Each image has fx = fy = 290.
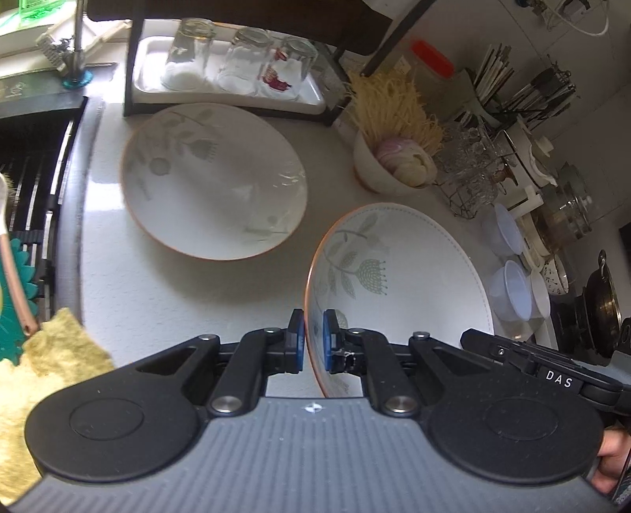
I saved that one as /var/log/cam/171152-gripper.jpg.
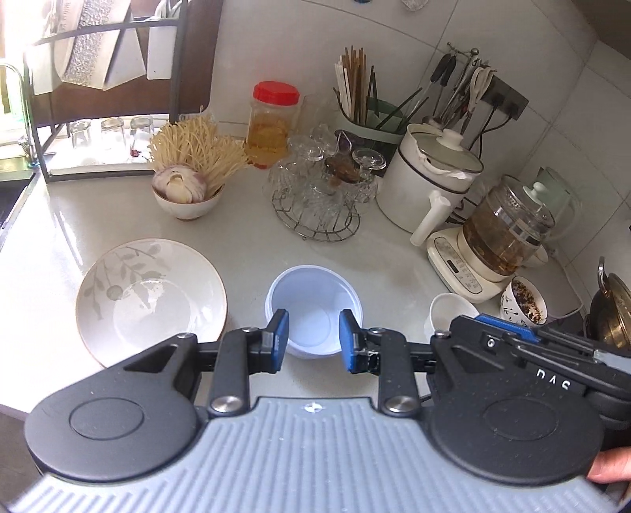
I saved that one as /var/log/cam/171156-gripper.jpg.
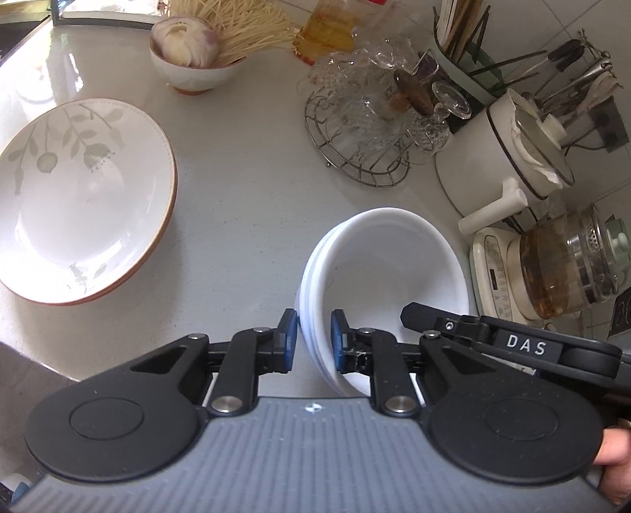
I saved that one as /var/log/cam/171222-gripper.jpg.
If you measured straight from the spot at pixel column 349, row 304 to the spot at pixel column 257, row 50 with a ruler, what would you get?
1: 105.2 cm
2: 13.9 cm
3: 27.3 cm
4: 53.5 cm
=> 3
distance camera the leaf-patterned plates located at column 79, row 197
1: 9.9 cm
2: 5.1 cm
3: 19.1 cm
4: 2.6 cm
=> 3
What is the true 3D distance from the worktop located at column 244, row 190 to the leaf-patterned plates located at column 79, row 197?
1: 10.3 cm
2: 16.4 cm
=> 2
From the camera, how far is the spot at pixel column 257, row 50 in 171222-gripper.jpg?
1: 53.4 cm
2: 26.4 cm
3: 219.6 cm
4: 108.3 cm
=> 2
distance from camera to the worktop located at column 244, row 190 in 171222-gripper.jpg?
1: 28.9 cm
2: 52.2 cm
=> 1
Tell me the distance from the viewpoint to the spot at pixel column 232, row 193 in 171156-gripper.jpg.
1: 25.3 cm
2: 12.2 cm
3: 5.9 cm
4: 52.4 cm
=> 4
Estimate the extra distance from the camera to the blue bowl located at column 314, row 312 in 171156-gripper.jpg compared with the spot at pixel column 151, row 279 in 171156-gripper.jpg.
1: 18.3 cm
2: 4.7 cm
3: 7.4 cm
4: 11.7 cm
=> 3
